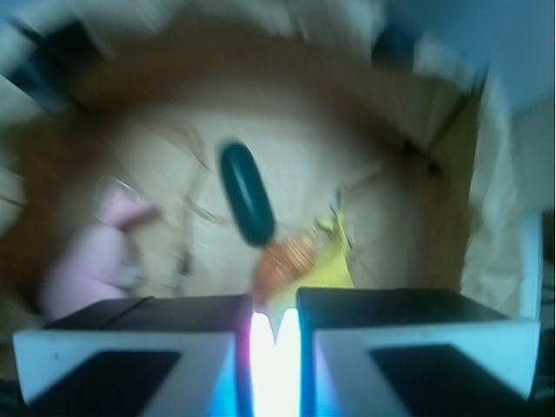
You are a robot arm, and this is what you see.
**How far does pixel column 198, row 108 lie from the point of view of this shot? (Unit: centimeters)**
24 centimeters

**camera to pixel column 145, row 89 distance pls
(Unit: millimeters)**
218 millimeters

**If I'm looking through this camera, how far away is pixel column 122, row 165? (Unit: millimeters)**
230 millimeters

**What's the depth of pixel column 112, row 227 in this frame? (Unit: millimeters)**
204 millimeters

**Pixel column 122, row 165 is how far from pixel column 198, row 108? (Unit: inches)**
3 inches

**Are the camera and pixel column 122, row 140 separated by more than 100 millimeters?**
yes

